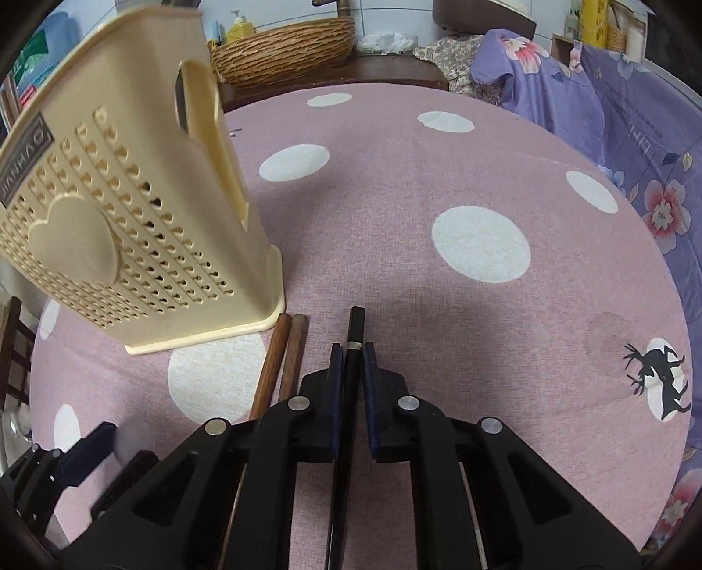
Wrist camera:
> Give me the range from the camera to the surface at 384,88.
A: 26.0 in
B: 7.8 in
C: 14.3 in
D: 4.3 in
C
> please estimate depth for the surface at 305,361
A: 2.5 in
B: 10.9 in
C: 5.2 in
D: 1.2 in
C
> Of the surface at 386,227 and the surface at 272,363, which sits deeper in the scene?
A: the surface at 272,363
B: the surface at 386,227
B
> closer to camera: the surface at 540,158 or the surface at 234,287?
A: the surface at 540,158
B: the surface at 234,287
B
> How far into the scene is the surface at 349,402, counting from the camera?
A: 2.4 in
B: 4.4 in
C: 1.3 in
B
